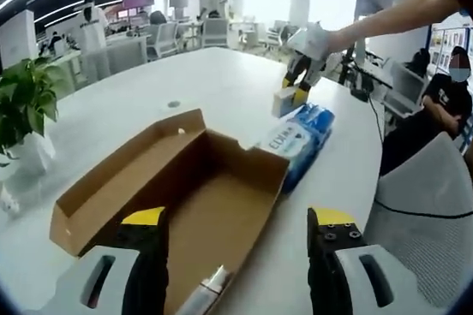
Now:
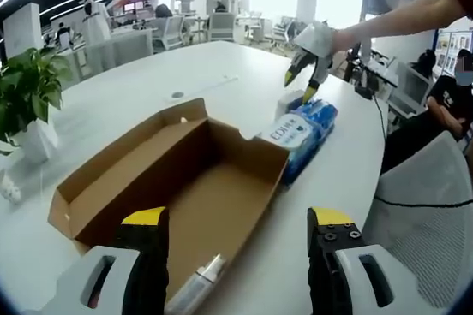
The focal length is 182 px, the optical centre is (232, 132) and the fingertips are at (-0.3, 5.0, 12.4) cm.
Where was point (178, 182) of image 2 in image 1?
[179, 194]
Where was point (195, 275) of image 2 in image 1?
[200, 287]
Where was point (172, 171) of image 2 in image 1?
[172, 184]
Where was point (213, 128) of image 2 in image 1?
[212, 140]
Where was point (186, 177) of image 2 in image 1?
[186, 189]
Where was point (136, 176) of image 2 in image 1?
[136, 191]
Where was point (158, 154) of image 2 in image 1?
[158, 167]
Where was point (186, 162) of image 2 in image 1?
[186, 174]
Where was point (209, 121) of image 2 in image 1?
[207, 133]
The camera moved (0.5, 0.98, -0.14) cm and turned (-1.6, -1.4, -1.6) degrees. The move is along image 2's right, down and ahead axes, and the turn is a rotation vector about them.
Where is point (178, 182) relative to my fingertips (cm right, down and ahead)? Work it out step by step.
Match in image 1: (179, 194)
Lens distortion: small
Corrected for the turn = (179, 194) rotated by (1.6, 1.4, 1.6) degrees = (183, 187)
Shift in x = 183 - 178 = 5 px, too small to triangulate
Depth by eye: about 28.9 cm
Right of the camera: about -9.1 cm
Down from the camera: about 8.4 cm
From the fingertips = (right, down, depth) - fingertips = (-9.1, 8.4, 28.9) - (-0.3, 5.0, 12.4) = (-8.8, 3.4, 16.5) cm
Between the fingers? no
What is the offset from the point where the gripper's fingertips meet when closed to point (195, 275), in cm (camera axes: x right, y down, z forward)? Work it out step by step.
Match in image 1: (200, 287)
Lens distortion: too large to triangulate
Depth by eye: about 16.7 cm
Right of the camera: about -4.5 cm
Down from the camera: about 17.4 cm
From the fingertips = (right, down, depth) - fingertips = (-4.5, 17.4, 16.7) - (-0.3, 5.0, 12.4) = (-4.2, 12.4, 4.3) cm
Between the fingers? no
